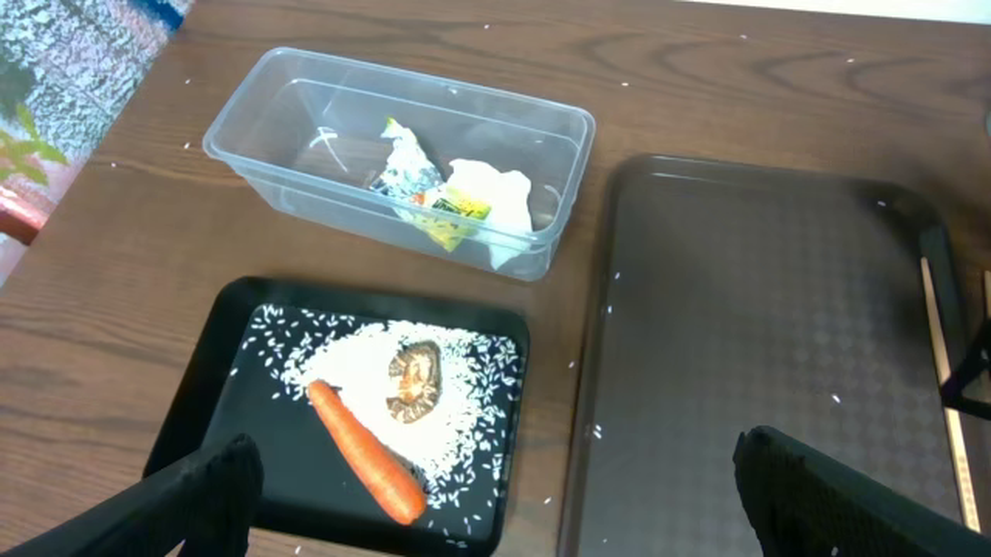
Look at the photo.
Query: hmm, the black tray at (318, 505)... left of my hand or right?
Result: Left.
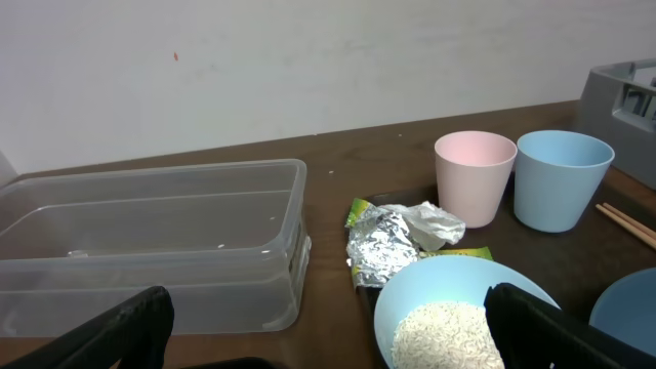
Query: hmm, the pale pink cup... left of my hand or right?
Result: Right.
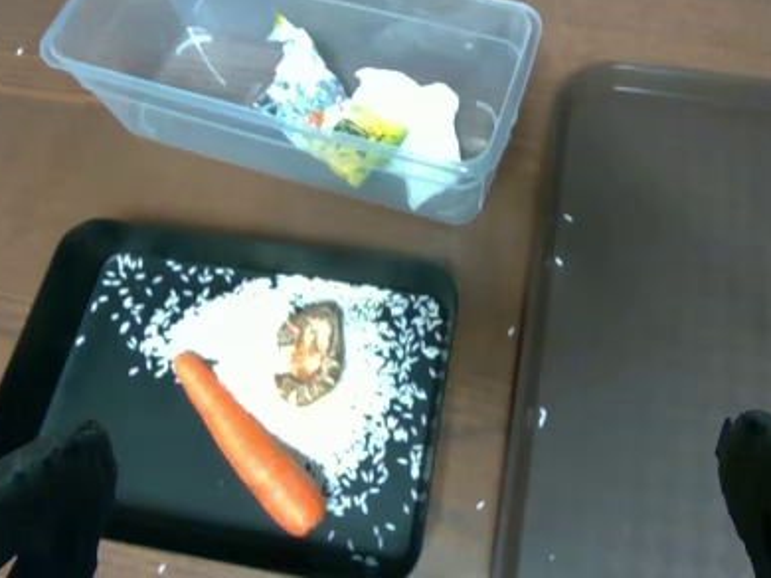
Query: hmm, the black tray at (186, 509)... left of my hand or right?
Result: Left.
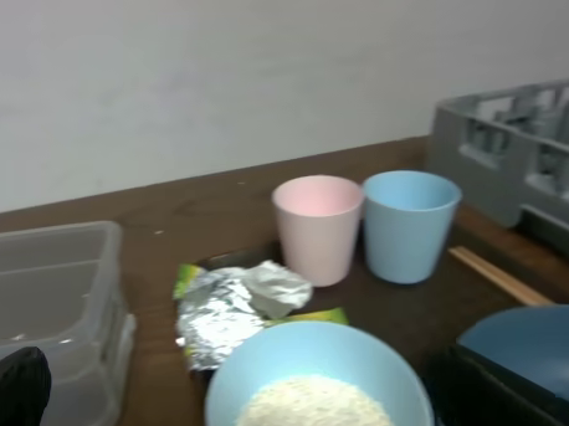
Query: hmm, the pale pink cup... left of my hand or right?
Result: Right.
